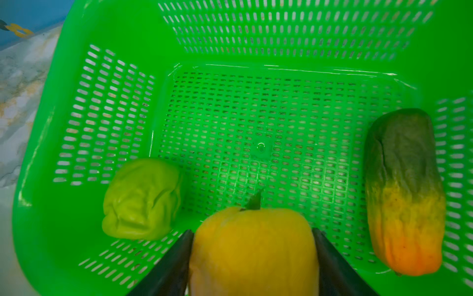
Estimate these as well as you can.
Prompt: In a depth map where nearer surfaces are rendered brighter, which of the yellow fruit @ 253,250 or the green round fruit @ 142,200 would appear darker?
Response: The green round fruit.

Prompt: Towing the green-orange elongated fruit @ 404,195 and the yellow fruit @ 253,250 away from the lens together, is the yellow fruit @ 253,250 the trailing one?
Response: Yes.

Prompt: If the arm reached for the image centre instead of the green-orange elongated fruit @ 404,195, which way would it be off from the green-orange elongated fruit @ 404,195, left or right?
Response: Left.

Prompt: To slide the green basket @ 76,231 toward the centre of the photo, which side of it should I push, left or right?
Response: Left.

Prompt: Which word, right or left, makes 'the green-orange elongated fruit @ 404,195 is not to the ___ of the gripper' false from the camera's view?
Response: Right.

